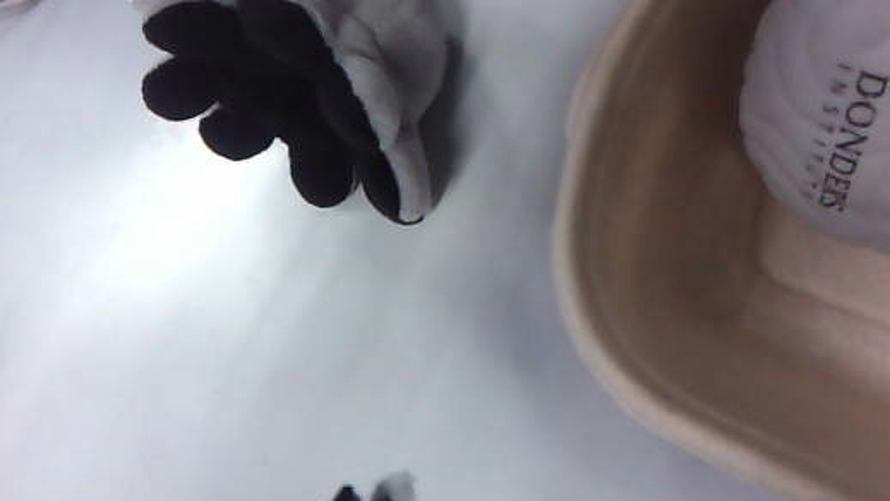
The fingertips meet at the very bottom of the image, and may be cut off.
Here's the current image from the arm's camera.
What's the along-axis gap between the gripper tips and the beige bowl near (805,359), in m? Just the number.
0.069
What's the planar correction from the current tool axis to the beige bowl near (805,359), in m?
0.090 to the right; 0.042 down
